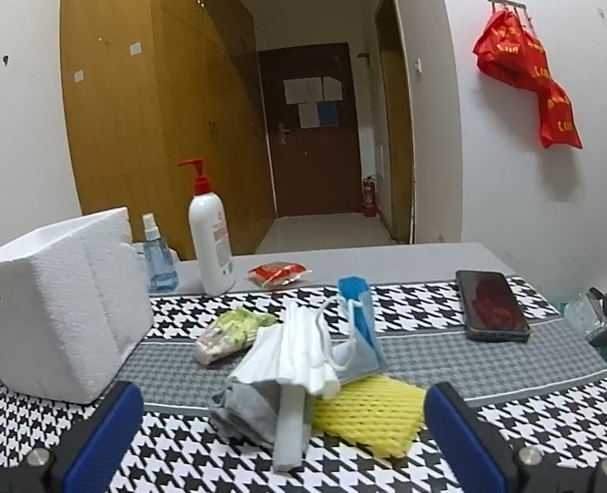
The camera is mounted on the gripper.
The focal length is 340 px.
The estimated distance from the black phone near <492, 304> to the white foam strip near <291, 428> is 290 mm.
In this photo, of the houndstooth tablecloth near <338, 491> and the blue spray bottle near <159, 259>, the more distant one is the blue spray bottle.
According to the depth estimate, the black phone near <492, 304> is 364 mm from the camera.
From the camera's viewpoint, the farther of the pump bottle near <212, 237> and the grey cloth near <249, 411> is the pump bottle.
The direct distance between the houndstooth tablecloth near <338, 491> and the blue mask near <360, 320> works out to 126 mm.
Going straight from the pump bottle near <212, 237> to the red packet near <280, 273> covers 109 mm.
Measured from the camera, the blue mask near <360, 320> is 248 mm away.
